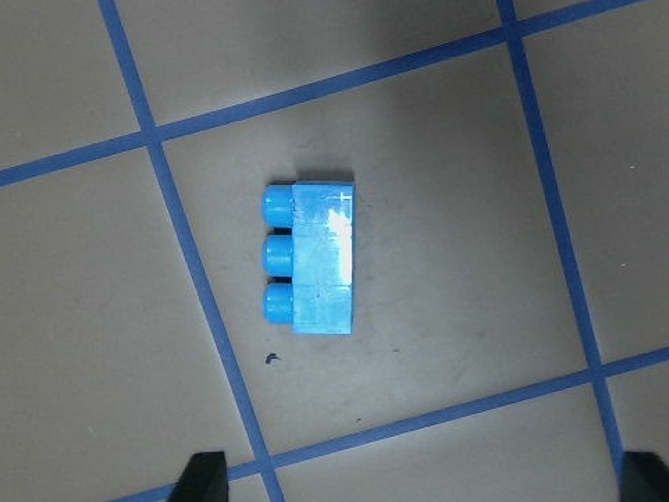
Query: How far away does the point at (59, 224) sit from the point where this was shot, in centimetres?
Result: 41.7 centimetres
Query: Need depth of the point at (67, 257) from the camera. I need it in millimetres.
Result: 421 millimetres
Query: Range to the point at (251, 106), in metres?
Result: 0.397 metres
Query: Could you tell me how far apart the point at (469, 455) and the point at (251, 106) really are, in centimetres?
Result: 27.0 centimetres
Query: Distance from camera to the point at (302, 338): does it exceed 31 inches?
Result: No
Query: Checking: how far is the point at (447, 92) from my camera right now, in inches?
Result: 15.2 inches
